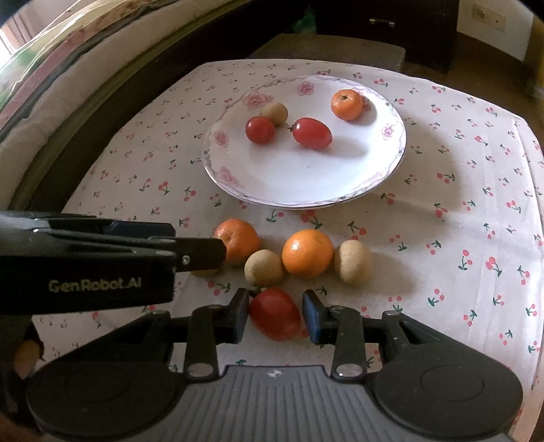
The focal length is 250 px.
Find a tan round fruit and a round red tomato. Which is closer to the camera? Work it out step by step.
Tan round fruit: at (352, 257), depth ≈ 15.6 cm
Round red tomato: at (259, 129), depth ≈ 22.7 cm
Comparison: 15.6 < 22.7
Closer: tan round fruit
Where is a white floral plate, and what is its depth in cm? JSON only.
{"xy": [278, 174], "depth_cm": 22.2}
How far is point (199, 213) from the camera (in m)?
0.23
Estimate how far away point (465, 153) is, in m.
0.20
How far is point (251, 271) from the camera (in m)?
0.17
